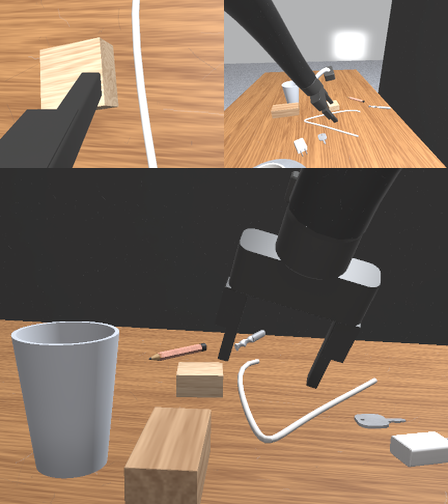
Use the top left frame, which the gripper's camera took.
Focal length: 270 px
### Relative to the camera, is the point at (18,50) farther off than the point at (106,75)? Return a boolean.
true

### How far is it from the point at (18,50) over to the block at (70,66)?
about 7.1 centimeters

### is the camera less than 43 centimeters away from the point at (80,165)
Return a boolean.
true

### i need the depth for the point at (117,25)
about 20.9 centimeters

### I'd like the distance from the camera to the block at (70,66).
about 19.3 centimeters

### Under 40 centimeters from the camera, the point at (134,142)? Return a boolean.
true

